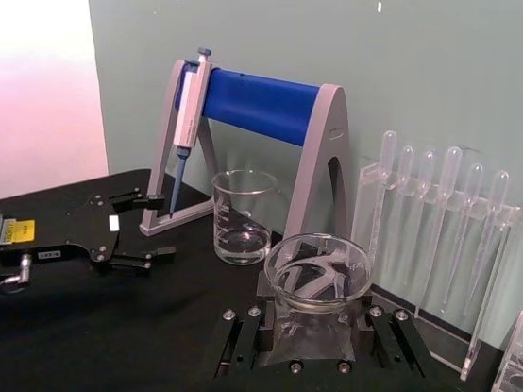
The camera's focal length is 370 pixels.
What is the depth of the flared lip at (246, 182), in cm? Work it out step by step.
Real span ≈ 9.3 cm
Edges: (211, 182), (277, 182)
Span in pixels = 277 - 211 = 66 px
Depth = focal length · real span / span in pixels = 370 · 9.3 / 66 = 52.1 cm
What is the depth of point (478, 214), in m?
0.34
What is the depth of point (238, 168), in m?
0.68
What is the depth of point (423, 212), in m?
0.45
